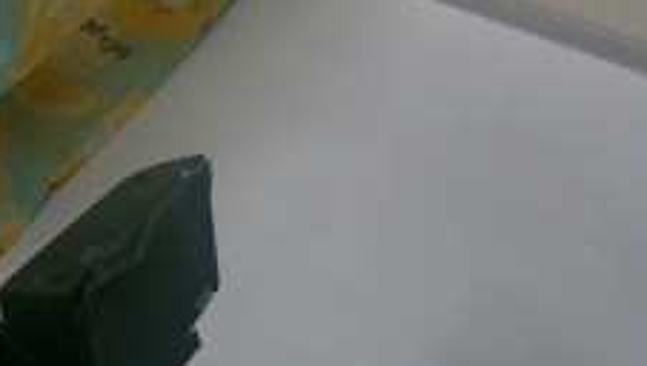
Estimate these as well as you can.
Q: Between the spot at column 4, row 38 and the spot at column 302, row 7, which is nearer the lens?
A. the spot at column 4, row 38
B. the spot at column 302, row 7
A: A
Q: Between the spot at column 115, row 247 and the spot at column 614, row 287, which is nearer the lens?
A. the spot at column 115, row 247
B. the spot at column 614, row 287
A: A
Q: Between the spot at column 110, row 270 and the spot at column 367, row 233, which is nearer the lens?
A. the spot at column 110, row 270
B. the spot at column 367, row 233
A: A
Q: The spot at column 73, row 21 — depth?
A. 13.8 in
B. 1.9 in
C. 7.1 in
D. 3.6 in
A: C
Q: Using depth, how far is the spot at column 115, row 247 from the spot at column 614, row 287?
A. 2.7 in
B. 10.0 in
C. 19.1 in
D. 5.2 in
A: D
